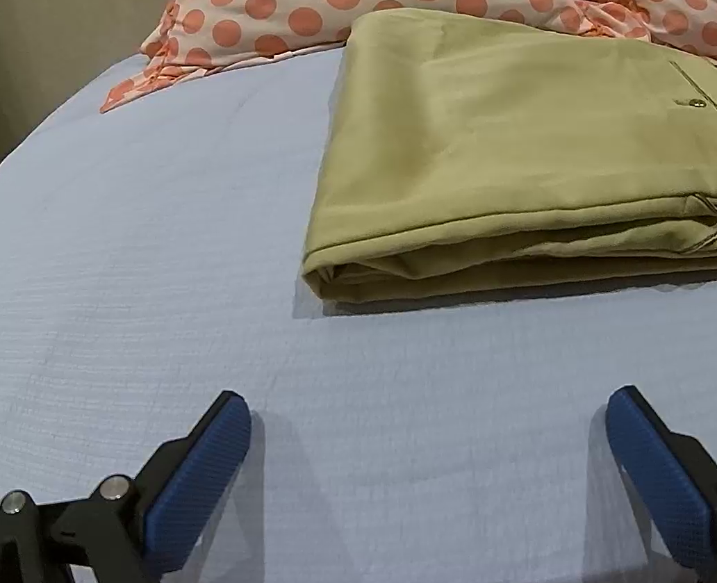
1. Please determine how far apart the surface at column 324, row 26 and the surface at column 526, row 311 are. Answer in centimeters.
about 30.6 cm
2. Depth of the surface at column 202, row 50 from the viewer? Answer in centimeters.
about 32.6 cm
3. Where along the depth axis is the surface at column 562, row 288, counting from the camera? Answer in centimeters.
about 14.0 cm
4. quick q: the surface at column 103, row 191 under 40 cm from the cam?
yes
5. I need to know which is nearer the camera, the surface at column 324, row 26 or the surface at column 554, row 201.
the surface at column 554, row 201
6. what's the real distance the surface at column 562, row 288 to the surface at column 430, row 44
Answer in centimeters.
about 19.0 cm
